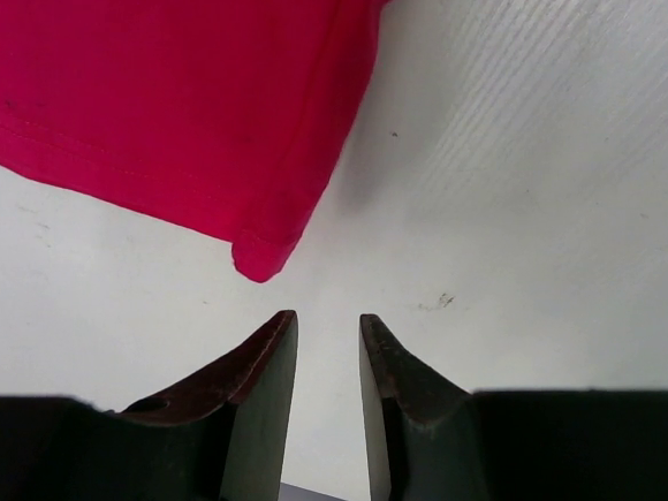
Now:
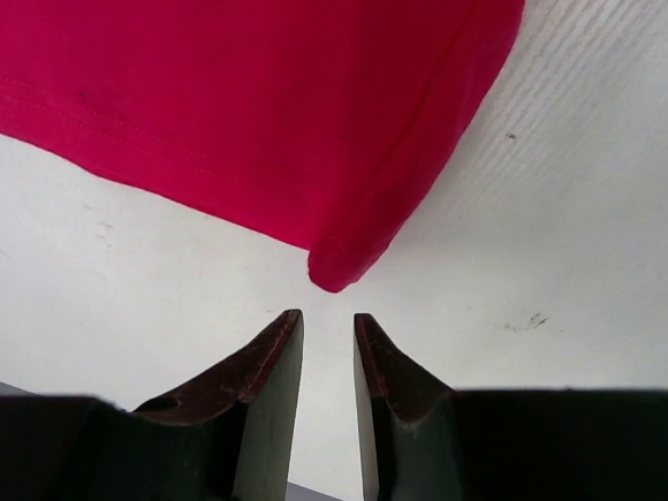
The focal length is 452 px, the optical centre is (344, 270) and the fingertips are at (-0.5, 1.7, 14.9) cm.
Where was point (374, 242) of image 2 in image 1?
[288, 234]
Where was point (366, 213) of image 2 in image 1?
[274, 207]
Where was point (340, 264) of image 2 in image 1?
[261, 255]
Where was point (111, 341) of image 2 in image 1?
[60, 339]
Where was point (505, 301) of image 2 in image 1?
[414, 283]
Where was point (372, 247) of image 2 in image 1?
[287, 238]
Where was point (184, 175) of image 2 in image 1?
[110, 176]
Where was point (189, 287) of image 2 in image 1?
[128, 282]
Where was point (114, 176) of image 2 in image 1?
[45, 179]
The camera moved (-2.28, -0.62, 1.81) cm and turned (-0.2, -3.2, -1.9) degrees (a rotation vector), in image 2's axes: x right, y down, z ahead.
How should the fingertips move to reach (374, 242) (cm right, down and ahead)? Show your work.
Match in image 1: (288, 234)
Lens distortion: small
With the camera's turn undone = (288, 234) rotated by (0.2, 3.2, 1.9) degrees = (315, 231)
Shift in x = 315 - 374 = -59 px
Pixels from centre = 315 - 344 = -29 px
Depth = (focal length * move right - pixels from centre * move ahead) / shift = (452 * (-2.28) - (-29) * 1.81) / (-59) = (-1030.56 - (-52.49)) / (-59) = -978.07 / (-59) = 16.6 cm
Right of the camera = (x - centre x) * depth / focal length = (374 - 344) * 16.6 / 452 = 1.1 cm
Down from the camera = (y - centre y) * depth / focal length = (242 - 270) * 16.6 / 452 = -1.0 cm
From the fingertips = (right, down, depth) - fingertips = (1.1, -1.0, 16.6) - (-0.5, 1.7, 14.9) = (1.6, -2.7, 1.7) cm
Between the fingers? no
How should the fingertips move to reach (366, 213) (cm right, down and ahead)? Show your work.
Match in image 1: (274, 207)
Lens distortion: small
With the camera's turn undone = (274, 207) rotated by (0.2, 3.2, 1.9) degrees = (302, 204)
Shift in x = 302 - 366 = -64 px
Pixels from centre = 302 - 344 = -42 px
Depth = (focal length * move right - pixels from centre * move ahead) / shift = (452 * (-2.28) - (-42) * 1.81) / (-64) = (-1030.56 - (-76.02)) / (-64) = -954.54 / (-64) = 14.9 cm
Right of the camera = (x - centre x) * depth / focal length = (366 - 344) * 14.9 / 452 = 0.7 cm
Down from the camera = (y - centre y) * depth / focal length = (213 - 270) * 14.9 / 452 = -1.9 cm
From the fingertips = (right, down, depth) - fingertips = (0.7, -1.9, 14.9) - (-0.5, 1.7, 14.9) = (1.2, -3.6, 0.0) cm
Between the fingers? no
